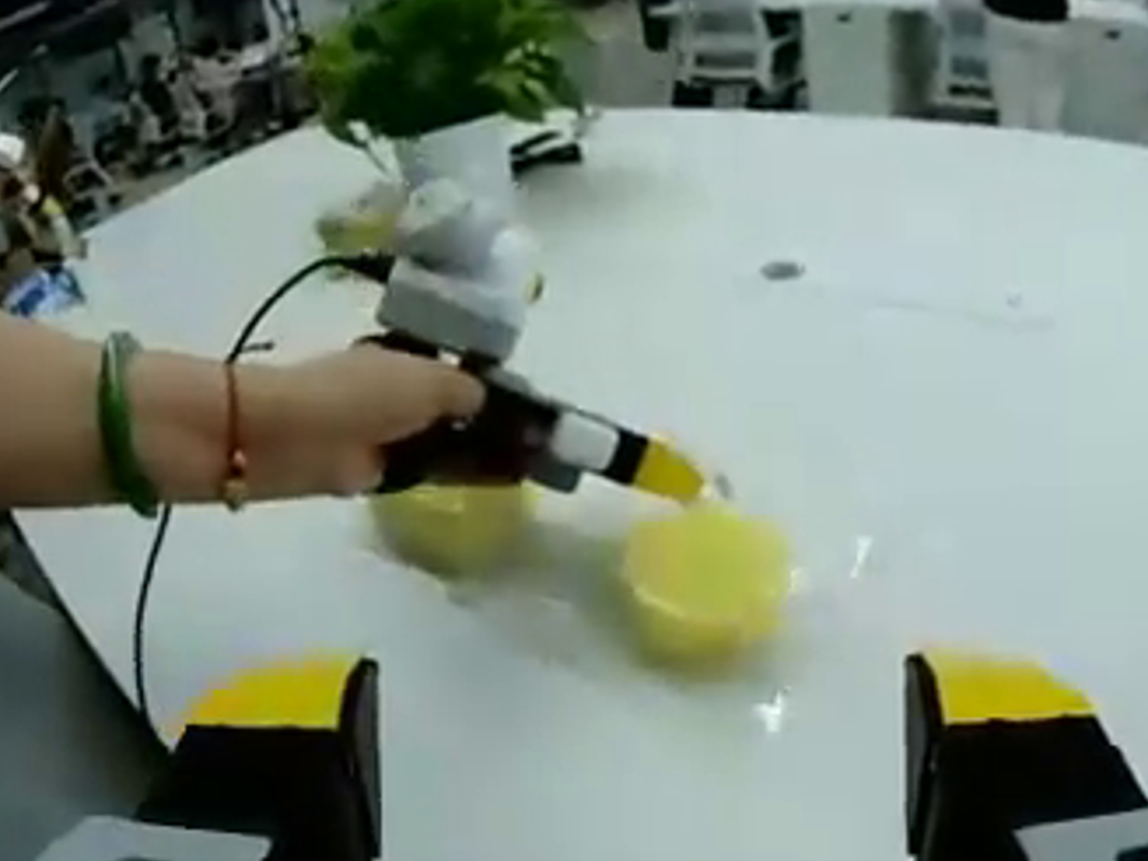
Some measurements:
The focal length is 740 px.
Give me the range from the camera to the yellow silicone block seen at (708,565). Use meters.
0.332
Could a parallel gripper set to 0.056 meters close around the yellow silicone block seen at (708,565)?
No.
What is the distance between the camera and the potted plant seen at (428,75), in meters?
0.763
